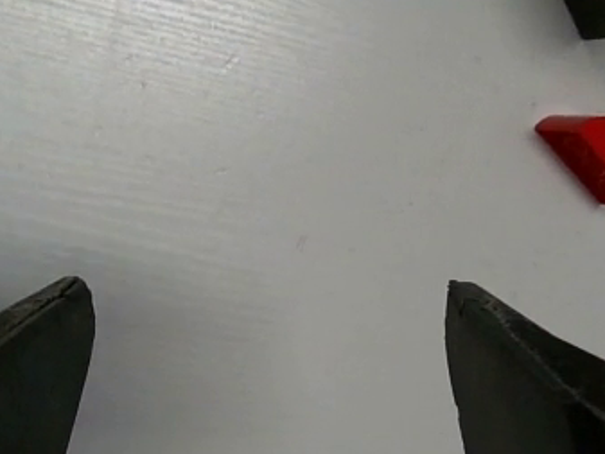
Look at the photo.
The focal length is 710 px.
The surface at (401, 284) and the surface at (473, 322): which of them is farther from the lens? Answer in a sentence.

Comparing the surface at (473, 322) and the surface at (401, 284), the more distant object is the surface at (401, 284).

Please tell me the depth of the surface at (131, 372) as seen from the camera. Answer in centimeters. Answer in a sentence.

Seen from the camera, the surface at (131, 372) lies at a depth of 30.0 centimetres.

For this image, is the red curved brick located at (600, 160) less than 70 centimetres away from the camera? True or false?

True

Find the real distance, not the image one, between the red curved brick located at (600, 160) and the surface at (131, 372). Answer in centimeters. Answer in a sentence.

The actual distance between the red curved brick located at (600, 160) and the surface at (131, 372) is close to 23.8 centimetres.

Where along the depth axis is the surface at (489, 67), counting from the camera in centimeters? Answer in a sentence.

The surface at (489, 67) sits 34.1 centimetres from the camera.

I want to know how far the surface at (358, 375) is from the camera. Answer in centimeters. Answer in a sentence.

Seen from the camera, the surface at (358, 375) lies at a depth of 34.3 centimetres.

